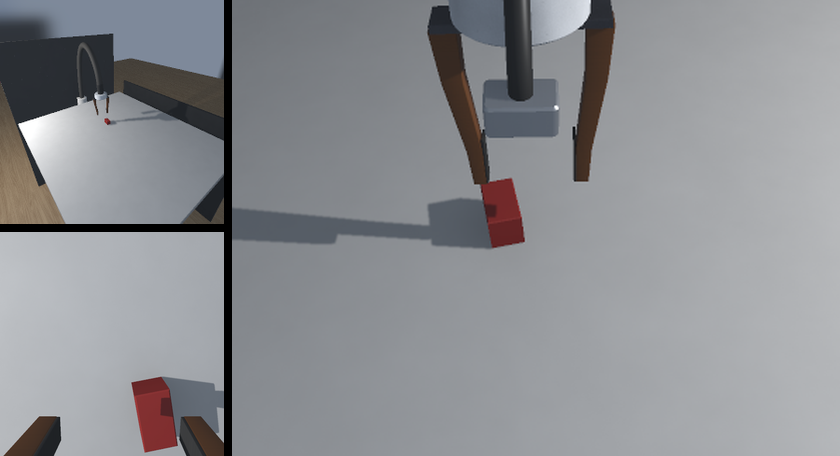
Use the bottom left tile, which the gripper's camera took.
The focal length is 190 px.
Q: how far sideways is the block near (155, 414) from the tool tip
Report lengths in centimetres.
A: right 2.5
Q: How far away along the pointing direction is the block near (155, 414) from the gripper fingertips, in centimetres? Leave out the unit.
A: 4.4
